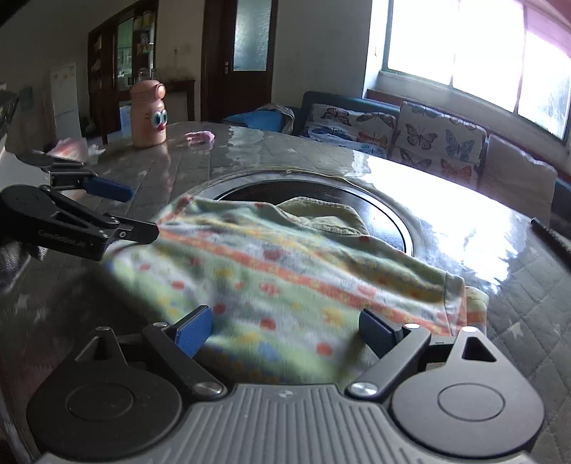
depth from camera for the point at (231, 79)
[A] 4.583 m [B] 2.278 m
[B]

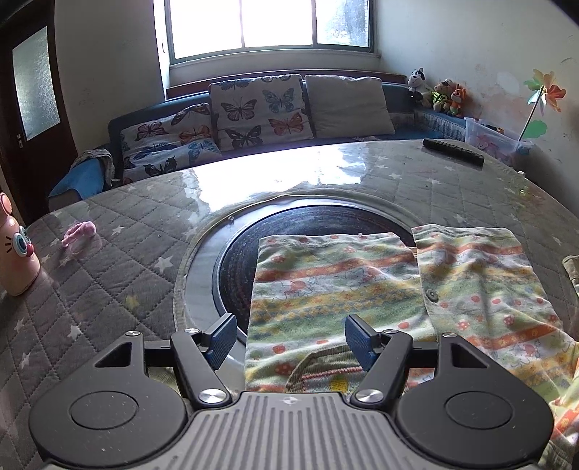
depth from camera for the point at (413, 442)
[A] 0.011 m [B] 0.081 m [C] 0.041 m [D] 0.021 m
[C]

